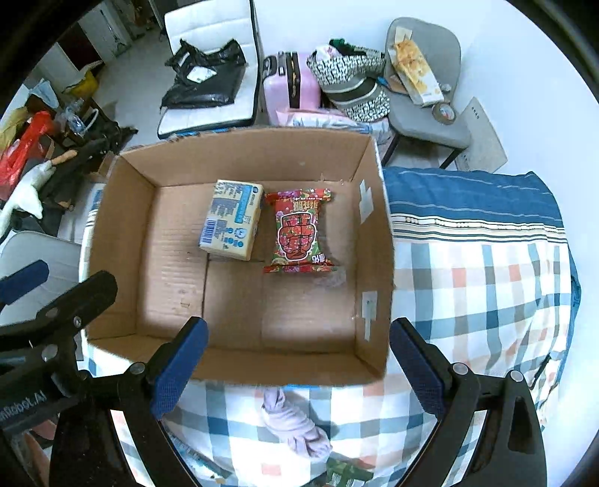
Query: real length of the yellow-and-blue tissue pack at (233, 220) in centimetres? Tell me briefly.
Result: It's 9.5 cm long.
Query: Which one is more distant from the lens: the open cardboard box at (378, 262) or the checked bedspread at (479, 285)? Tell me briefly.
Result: The checked bedspread, I'd say.
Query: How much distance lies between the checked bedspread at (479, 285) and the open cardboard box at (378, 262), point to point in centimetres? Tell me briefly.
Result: Looks like 22.5 cm.
